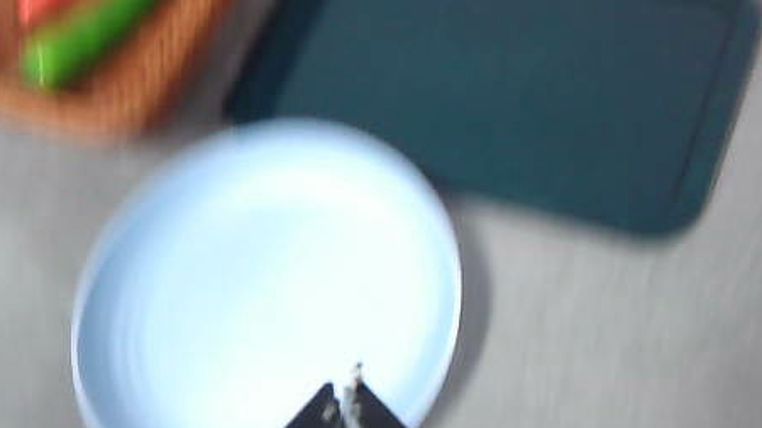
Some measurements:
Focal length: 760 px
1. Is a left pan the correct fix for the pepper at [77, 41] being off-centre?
Yes.
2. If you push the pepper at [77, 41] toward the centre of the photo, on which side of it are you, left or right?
Left.
